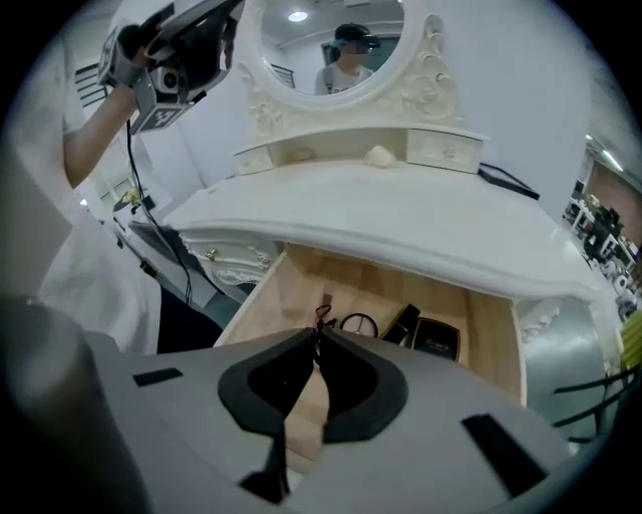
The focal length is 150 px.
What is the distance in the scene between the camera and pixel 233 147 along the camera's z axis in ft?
1.896

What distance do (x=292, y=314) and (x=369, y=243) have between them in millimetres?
171

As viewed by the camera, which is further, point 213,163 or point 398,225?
point 213,163

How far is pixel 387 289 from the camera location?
0.760 ft

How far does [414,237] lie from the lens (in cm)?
12.0

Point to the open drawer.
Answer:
(497, 332)

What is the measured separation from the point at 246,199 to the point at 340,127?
10.68 inches

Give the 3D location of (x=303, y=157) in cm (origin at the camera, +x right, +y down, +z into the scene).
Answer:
(-6.4, -33.2, 46.3)

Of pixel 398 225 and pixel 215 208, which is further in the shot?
pixel 215 208

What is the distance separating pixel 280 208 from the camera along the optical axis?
0.648 ft

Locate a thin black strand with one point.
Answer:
(323, 311)

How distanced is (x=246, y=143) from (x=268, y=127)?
168mm

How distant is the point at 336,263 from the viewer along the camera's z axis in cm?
28.8

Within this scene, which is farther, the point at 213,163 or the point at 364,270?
the point at 213,163

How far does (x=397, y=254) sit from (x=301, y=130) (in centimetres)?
53.0

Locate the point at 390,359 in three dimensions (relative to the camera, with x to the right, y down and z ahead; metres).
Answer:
(0.033, 0.051, 0.061)

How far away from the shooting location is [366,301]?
224 mm

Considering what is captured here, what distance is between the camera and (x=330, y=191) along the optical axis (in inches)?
8.43

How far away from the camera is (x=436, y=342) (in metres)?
0.157
